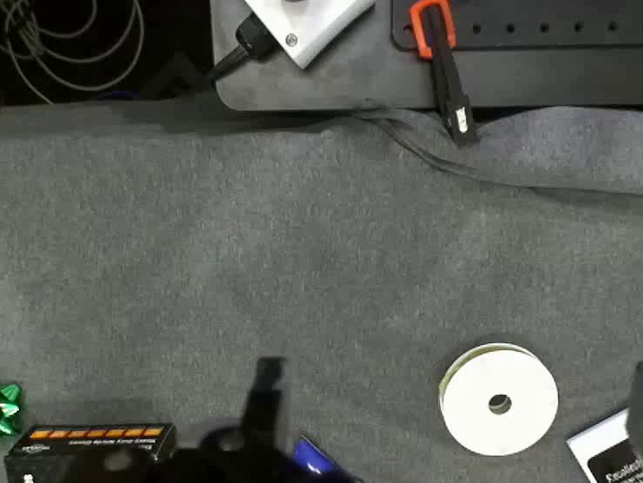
<question>i wonder if the white spool near (500, 400) is wider than 2.1 inches
Answer yes or no.</question>
<answer>yes</answer>
